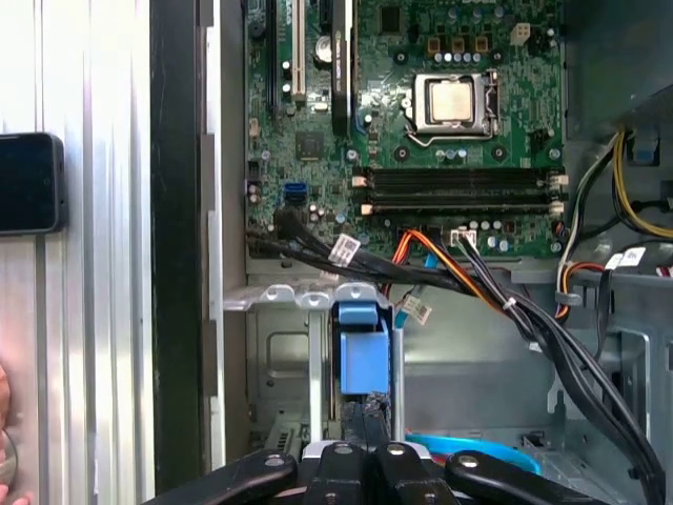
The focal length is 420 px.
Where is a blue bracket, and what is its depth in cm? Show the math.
Location: (365, 349)
Endpoints: (362, 302), (366, 394)
Apparent size = sqrt((366 - 362)**2 + (394 - 302)**2) = 92 px
Actual size ~ 4.0 cm
Depth = focal length * actual size / apparent size = 420 * 4.0 / 92 = 18.3 cm
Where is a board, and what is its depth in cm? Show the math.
Location: (292, 144)
Endpoints: (249, 128), (562, 128)
Apparent size = 562 - 249 = 313 px
Actual size ~ 24.1 cm
Depth = focal length * actual size / apparent size = 420 * 24.1 / 313 = 32.3 cm
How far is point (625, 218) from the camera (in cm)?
29.3
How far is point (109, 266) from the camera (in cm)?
33.7
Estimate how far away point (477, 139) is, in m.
0.318
